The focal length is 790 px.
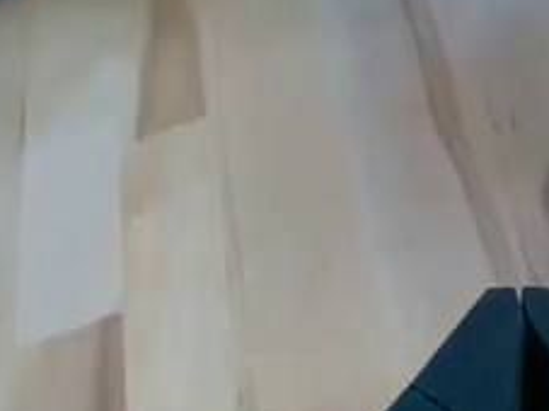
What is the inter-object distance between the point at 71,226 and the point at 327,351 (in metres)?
0.12

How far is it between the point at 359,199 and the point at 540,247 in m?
0.07

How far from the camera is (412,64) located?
281mm

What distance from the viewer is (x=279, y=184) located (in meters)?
0.28

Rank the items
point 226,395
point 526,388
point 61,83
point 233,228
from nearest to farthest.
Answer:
point 526,388 → point 226,395 → point 233,228 → point 61,83

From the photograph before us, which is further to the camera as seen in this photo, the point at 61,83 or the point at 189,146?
the point at 61,83

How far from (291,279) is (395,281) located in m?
0.04

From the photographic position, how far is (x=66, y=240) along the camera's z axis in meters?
0.31

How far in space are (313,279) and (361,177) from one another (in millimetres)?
39

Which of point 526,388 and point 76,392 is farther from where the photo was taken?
point 76,392

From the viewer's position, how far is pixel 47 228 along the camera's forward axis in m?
0.32

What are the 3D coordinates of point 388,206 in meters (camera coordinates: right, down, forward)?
(0.038, 0.000, 0.257)

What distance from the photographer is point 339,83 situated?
291 millimetres

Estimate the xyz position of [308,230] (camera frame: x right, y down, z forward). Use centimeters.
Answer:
(1.2, 0.8, 26.7)

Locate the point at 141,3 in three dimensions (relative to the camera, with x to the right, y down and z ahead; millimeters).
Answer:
(-56, -89, 363)

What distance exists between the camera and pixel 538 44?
26.0cm

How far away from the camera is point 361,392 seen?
0.23m

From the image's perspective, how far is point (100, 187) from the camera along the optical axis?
1.046 feet

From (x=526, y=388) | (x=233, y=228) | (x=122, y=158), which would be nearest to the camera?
(x=526, y=388)

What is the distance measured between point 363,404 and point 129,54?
0.19 m

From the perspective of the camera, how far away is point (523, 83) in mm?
256

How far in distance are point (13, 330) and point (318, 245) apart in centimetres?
11.6

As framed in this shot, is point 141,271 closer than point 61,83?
Yes
